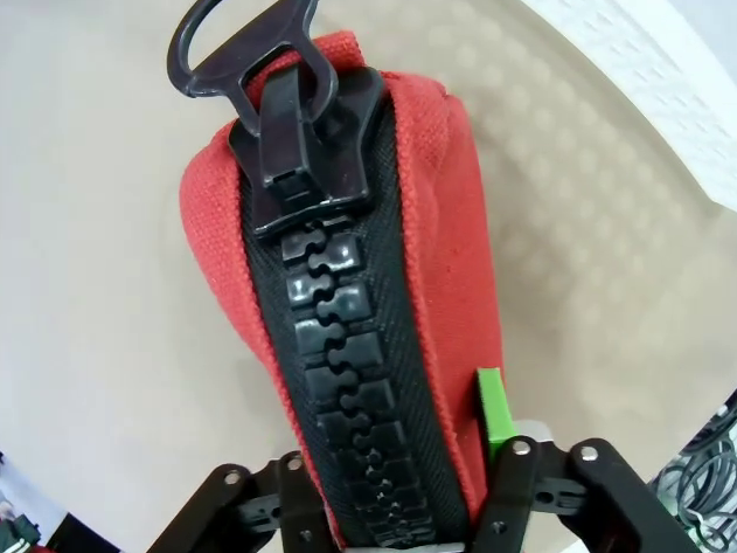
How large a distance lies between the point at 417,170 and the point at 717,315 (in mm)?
193

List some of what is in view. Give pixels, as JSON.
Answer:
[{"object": "red pouch", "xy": [437, 265]}]

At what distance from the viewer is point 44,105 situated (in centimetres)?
15.3

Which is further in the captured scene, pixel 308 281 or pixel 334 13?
pixel 334 13

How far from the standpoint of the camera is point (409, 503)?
0.240ft

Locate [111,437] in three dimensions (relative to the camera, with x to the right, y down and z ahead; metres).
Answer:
(-0.156, 0.097, 0.210)

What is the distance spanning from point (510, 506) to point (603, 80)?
0.153 meters

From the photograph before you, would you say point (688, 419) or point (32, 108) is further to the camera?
point (688, 419)

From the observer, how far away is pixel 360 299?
6.5 cm

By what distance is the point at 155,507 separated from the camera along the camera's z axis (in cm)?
22.7

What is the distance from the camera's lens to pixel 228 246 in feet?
0.232

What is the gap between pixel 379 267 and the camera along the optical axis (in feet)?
0.213

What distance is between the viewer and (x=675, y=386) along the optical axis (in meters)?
0.173

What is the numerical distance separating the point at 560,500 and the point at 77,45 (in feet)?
0.837

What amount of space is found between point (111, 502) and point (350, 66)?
0.311 metres

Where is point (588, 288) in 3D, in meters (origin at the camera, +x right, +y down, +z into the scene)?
(0.093, 0.005, 0.163)

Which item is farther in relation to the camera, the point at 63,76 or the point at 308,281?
the point at 63,76

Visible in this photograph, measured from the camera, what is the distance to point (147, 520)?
0.764ft
